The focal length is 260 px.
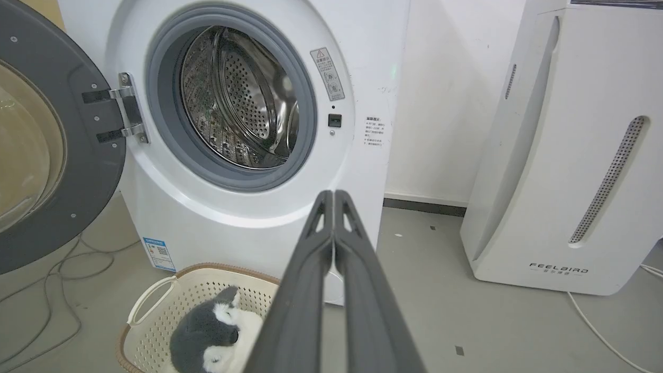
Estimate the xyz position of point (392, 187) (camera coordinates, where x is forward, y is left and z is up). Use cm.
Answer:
(101.0, -23.4, -0.1)

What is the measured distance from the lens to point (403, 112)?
0.87m

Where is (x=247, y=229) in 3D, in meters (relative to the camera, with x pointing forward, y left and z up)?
(0.574, 0.185, -0.095)

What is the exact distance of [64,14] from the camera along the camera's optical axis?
0.42m

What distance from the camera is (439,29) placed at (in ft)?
2.45

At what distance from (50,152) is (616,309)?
4.252ft

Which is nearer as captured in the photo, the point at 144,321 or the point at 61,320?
the point at 144,321

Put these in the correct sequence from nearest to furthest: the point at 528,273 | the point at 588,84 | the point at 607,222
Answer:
1. the point at 588,84
2. the point at 607,222
3. the point at 528,273

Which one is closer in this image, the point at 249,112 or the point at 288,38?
the point at 288,38

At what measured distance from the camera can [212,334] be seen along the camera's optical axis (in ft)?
1.35

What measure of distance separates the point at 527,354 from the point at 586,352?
14.2cm

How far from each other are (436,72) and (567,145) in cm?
42.5

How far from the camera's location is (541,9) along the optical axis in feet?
1.64

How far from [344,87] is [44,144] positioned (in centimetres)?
49.0

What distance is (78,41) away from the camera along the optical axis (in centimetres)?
44.3

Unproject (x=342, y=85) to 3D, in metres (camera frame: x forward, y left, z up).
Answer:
(0.409, -0.018, 0.160)

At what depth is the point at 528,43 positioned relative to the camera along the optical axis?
54.0cm

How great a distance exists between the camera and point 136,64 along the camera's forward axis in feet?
1.52

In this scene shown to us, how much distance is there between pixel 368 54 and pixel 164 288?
583mm

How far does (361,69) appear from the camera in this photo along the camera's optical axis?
37.7cm

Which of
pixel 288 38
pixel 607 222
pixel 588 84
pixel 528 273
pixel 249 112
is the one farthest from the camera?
pixel 249 112

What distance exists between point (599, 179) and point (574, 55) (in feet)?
0.86

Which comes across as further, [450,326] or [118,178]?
[450,326]
